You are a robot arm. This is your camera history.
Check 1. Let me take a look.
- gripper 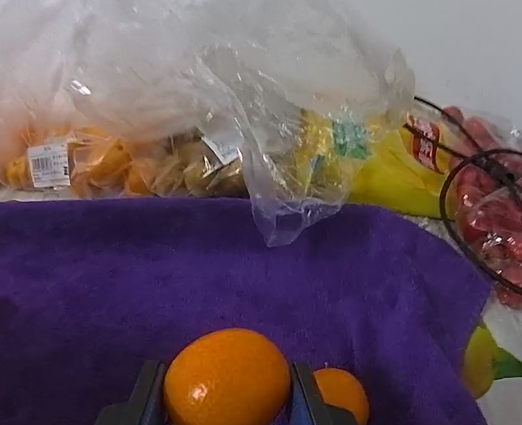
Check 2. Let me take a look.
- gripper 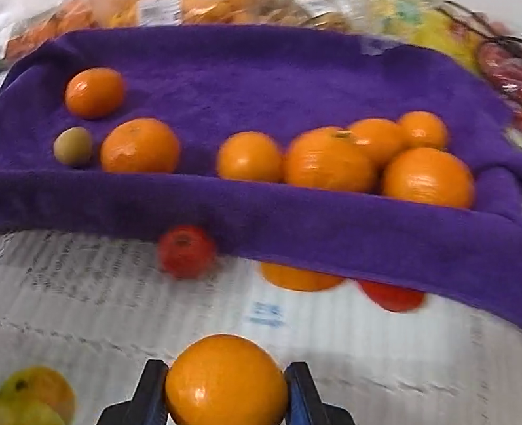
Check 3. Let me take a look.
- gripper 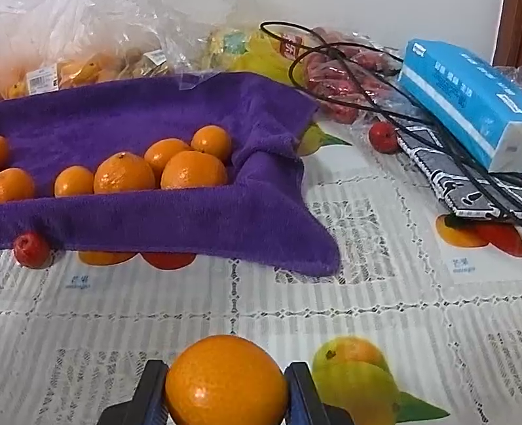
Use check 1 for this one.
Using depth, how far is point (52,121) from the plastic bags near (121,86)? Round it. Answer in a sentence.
The vector from point (52,121) to the plastic bags near (121,86) has a length of 7 cm.

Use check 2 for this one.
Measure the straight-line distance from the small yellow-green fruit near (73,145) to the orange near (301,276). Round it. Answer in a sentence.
The straight-line distance between the small yellow-green fruit near (73,145) and the orange near (301,276) is 15 cm.

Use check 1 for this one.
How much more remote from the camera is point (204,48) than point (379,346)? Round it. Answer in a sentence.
Depth-wise, point (204,48) exceeds point (379,346) by 9 cm.

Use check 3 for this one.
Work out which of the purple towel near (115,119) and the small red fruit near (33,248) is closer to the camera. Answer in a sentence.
Between the purple towel near (115,119) and the small red fruit near (33,248), the one closer to the camera is the small red fruit.

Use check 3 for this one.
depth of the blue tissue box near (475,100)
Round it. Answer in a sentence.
From where the picture was taken, the blue tissue box near (475,100) is about 31 cm away.

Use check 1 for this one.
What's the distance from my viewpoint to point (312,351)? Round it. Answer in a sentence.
The camera is separated from point (312,351) by 19 cm.

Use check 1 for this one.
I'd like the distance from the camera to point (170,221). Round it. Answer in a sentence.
Looking through the camera, point (170,221) is about 25 cm away.

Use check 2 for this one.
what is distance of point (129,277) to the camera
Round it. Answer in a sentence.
Point (129,277) is at a depth of 18 cm.

